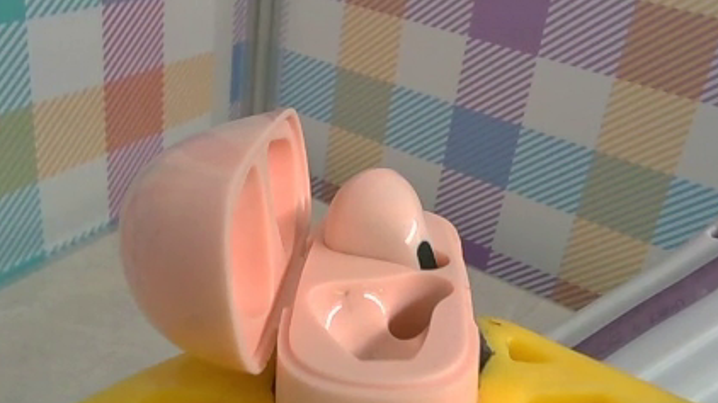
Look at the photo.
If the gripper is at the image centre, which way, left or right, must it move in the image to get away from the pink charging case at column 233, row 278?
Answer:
right
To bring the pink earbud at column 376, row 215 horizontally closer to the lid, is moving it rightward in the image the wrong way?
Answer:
yes
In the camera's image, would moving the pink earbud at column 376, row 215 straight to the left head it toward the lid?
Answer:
yes
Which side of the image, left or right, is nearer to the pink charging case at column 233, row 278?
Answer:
left
